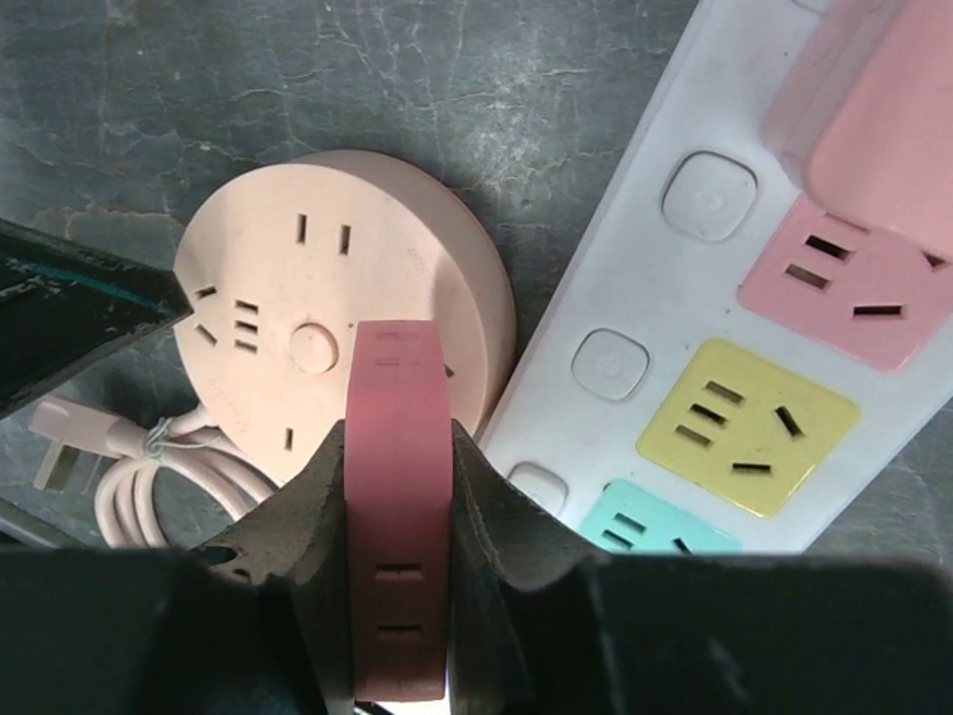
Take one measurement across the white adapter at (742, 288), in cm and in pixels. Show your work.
Physical size ≈ 7.7 cm
Endpoints: (595, 215), (952, 393)
Apparent size = √((952 − 595)² + (393 − 215)²) = 399 px
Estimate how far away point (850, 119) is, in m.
0.066
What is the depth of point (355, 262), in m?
0.165
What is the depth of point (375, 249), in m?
0.161
